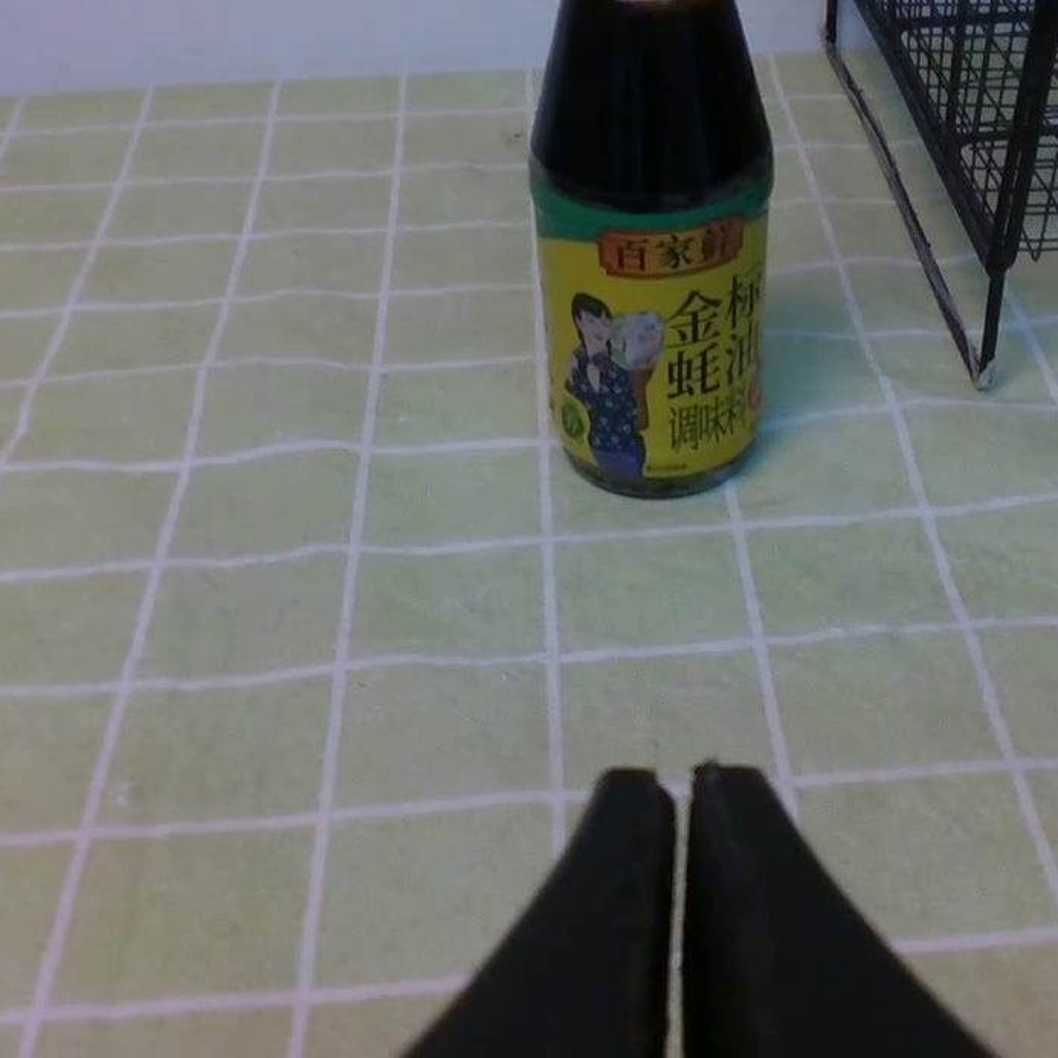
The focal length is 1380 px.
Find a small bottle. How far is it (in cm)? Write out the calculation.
Pixel: (648, 139)
Endpoints: (538, 228), (765, 228)
Apparent size = 765 - 538 = 227 px
True size ~ 5.3 cm
Depth = focal length * true size / apparent size = 1380 * 5.3 / 227 = 32.2 cm
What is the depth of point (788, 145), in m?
0.513
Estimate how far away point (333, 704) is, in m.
0.315
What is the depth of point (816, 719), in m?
0.312
